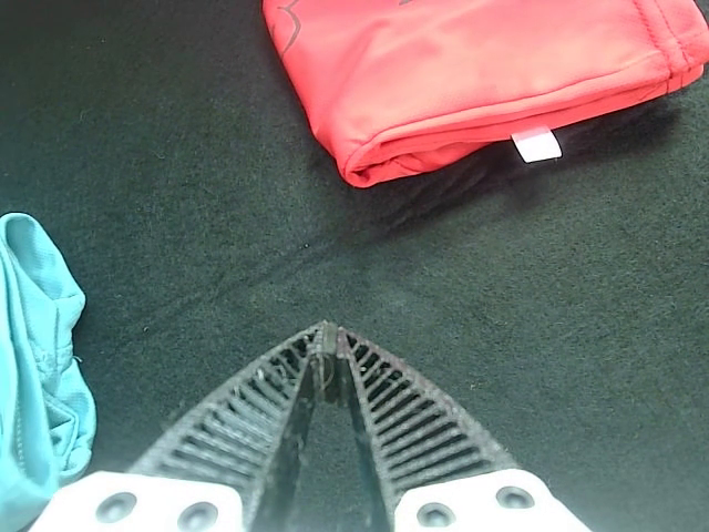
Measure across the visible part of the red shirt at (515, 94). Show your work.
Actual size ≈ 14.9 cm
Edge pixels: (296, 94), (668, 94)
Size in pixels = 668 − 296 = 372 px
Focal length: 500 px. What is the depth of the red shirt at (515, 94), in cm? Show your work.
Depth = focal length × actual size / size in pixels = 500 × 14.9 / 372 = 20.0 cm
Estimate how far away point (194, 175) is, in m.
0.235
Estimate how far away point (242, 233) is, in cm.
22.2
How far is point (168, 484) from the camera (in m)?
0.078
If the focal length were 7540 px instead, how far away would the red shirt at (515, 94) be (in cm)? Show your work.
Depth = focal length × actual size / size in pixels = 7540 × 14.9 / 372 = 302.0 cm
